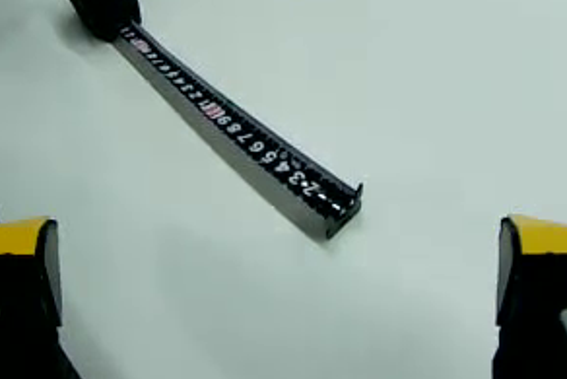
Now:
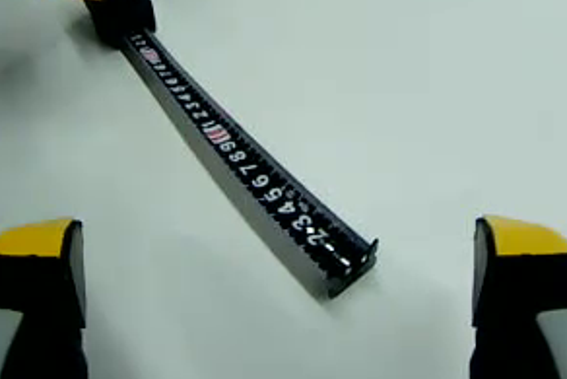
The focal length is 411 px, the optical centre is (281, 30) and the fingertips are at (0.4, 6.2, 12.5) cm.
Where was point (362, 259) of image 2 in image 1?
[350, 203]
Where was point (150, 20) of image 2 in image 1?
[136, 12]
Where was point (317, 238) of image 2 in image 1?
[311, 189]
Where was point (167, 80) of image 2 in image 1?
[161, 67]
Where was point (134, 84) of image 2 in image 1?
[128, 72]
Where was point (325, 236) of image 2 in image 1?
[317, 187]
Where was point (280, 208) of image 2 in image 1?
[277, 168]
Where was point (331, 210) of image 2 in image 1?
[320, 167]
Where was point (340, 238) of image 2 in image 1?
[330, 187]
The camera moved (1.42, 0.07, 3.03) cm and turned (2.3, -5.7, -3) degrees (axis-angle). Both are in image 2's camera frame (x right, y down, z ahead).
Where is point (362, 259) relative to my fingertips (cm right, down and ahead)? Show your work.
Same point in image 1: (350, 203)
Lens distortion: too large to triangulate
Estimated depth ≈ 14.0 cm
Right of the camera ≈ 3.1 cm
Down from the camera ≈ 8.9 cm
Offset = (right, down, depth) - fingertips = (3.1, 8.9, 14.0) - (0.4, 6.2, 12.5) = (2.7, 2.7, 1.5) cm
Between the fingers? no
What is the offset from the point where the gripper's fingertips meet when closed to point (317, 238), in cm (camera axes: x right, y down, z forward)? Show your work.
Same point in image 1: (311, 189)
Lens distortion: too large to triangulate
Estimated depth ≈ 15.2 cm
Right of the camera ≈ 1.5 cm
Down from the camera ≈ 8.4 cm
Offset = (right, down, depth) - fingertips = (1.5, 8.4, 15.2) - (0.4, 6.2, 12.5) = (1.1, 2.2, 2.7) cm
Between the fingers? no
